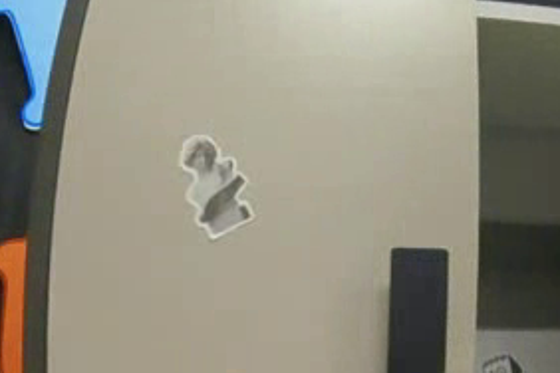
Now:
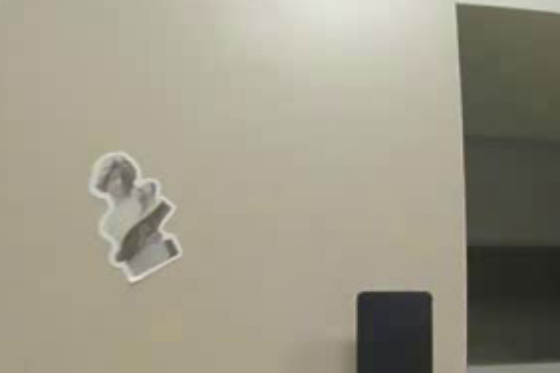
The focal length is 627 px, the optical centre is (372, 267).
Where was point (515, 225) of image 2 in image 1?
[538, 206]
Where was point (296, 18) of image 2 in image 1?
[345, 31]
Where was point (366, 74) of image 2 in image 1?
[402, 78]
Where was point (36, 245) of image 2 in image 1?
[132, 206]
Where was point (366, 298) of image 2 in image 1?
[393, 252]
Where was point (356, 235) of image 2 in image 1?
[388, 204]
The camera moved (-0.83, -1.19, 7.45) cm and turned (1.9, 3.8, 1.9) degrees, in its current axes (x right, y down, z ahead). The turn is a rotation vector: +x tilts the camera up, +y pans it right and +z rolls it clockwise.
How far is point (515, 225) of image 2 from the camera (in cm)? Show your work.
Match in image 1: (538, 206)
Lens distortion: too large to triangulate
Depth by eye ≈ 57.9 cm
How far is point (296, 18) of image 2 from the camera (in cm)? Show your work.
Match in image 1: (345, 31)
Lens distortion: too large to triangulate
Depth by eye ≈ 27.1 cm
